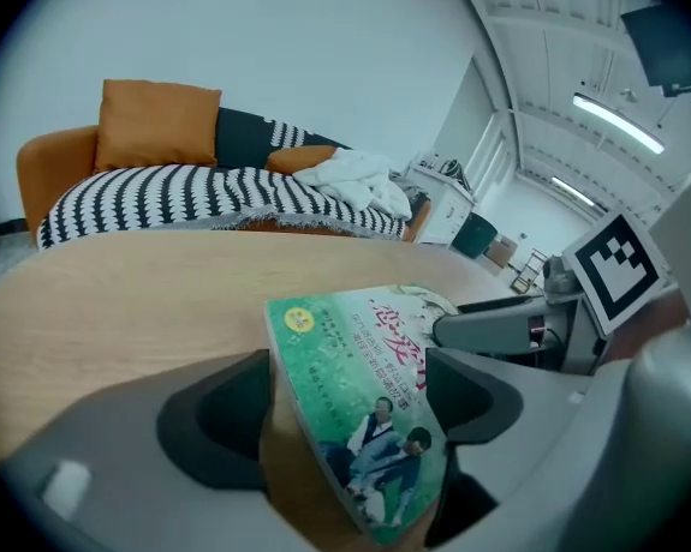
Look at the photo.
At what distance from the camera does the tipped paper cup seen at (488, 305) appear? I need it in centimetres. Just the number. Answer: Tipped paper cup not visible
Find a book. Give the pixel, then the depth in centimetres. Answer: (357, 364), 10.7 cm
